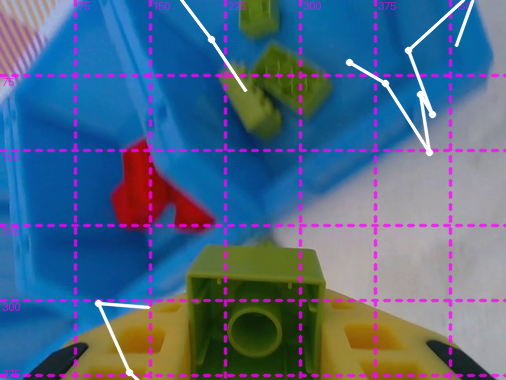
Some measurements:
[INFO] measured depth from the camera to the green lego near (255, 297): 72 millimeters
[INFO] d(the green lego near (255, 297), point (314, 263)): 16 millimeters
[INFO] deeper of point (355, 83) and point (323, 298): Point (355, 83)
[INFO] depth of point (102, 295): 245 millimeters
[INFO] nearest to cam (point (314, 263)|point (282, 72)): Point (314, 263)
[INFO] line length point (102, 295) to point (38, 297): 43 millimeters
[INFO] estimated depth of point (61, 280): 228 millimeters
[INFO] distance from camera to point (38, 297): 223 millimeters
